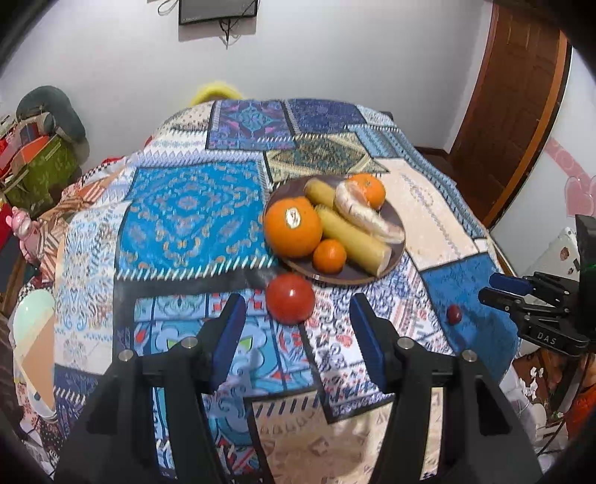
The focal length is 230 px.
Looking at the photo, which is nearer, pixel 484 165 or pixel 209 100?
pixel 209 100

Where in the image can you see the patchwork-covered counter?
(194, 212)

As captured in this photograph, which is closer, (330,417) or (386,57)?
(330,417)

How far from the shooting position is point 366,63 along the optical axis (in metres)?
1.098

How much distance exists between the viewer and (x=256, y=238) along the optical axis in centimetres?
27.9

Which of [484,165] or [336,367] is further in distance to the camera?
[484,165]

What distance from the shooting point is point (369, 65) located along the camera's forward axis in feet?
3.646

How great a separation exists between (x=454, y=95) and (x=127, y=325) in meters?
2.411

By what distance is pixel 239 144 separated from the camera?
0.455m

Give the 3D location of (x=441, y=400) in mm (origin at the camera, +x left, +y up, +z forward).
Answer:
(-151, -171, 163)

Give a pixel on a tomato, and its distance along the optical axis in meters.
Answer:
(289, 302), 0.205 meters

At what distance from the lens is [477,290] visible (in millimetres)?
267

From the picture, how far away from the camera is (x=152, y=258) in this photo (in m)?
0.245

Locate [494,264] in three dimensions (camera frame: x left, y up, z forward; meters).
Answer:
(-0.366, -0.045, 0.310)

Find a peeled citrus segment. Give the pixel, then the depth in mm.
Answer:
(367,218), 243 mm

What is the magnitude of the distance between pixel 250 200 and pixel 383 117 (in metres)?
0.520

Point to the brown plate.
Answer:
(394, 256)

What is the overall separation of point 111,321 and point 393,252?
0.369 metres

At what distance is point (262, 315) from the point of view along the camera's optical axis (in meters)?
0.227

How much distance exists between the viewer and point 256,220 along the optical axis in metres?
0.300

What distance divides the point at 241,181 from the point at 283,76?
43.41 inches
